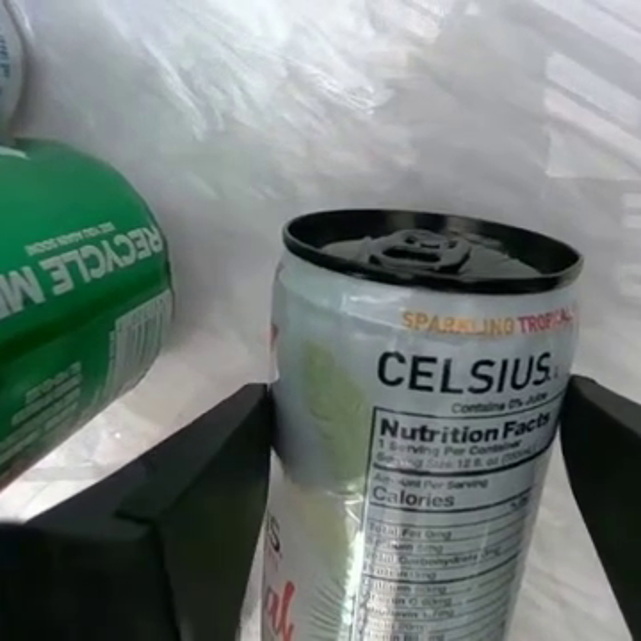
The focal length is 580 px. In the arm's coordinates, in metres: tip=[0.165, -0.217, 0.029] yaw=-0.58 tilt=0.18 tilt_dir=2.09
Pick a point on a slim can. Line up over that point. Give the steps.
Slim can: pixel (424, 305)
Where the gripper would land: (416, 420)
Offset right in the image ≈ 0.002 m
Offset up in the image ≈ 0.028 m
Image right, in the arm's axes = (cos(yaw), sin(yaw)) = (cos(-0.58), sin(-0.58)) = (0.836, -0.548)
Image up, in the arm's axes = (-sin(yaw), cos(yaw)) = (0.548, 0.836)
Move = offset right · image right + offset up · image up = 0.002 · (0.836, -0.548) + 0.028 · (0.548, 0.836) = (0.017, 0.022) m
Goal = tip + move = (0.165, -0.217) + (0.017, 0.022) = (0.182, -0.195) m
Length of the move = √(0.017² + 0.022²) = 0.028 m
Lined up to begin with (within 0.02 m)? 0.028 ≥ 0.02, so no
